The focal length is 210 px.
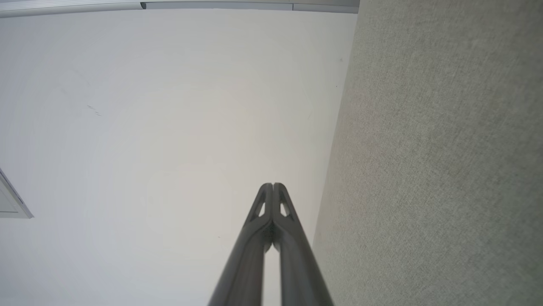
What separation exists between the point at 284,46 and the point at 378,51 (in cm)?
31.3

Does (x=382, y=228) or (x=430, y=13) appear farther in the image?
(x=382, y=228)

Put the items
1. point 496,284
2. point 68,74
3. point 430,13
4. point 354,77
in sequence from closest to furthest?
point 496,284 < point 430,13 < point 354,77 < point 68,74

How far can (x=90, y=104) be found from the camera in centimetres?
51.3

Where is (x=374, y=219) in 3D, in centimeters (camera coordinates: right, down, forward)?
(11.7, 7.7, 23.5)

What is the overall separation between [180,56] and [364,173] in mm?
483

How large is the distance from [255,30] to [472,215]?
51.8 cm

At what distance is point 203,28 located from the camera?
487mm

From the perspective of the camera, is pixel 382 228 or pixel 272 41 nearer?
pixel 382 228

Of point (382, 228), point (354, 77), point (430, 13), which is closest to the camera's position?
point (430, 13)

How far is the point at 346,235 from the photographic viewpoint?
1.018ft

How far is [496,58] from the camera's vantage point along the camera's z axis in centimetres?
11.2

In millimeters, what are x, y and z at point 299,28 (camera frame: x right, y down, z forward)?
(67, -294, 494)

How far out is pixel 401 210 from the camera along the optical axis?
0.630ft

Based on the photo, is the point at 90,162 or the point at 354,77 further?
the point at 90,162

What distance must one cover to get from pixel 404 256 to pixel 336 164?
0.197 m

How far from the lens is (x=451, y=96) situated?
0.142m

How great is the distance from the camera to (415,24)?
176 mm

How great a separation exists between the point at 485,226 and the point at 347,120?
0.748ft

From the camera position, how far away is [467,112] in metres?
0.130

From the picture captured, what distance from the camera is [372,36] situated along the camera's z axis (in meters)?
0.255

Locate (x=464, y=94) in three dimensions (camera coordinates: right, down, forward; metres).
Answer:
(0.126, -0.038, 0.132)

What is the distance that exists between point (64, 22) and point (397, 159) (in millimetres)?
717
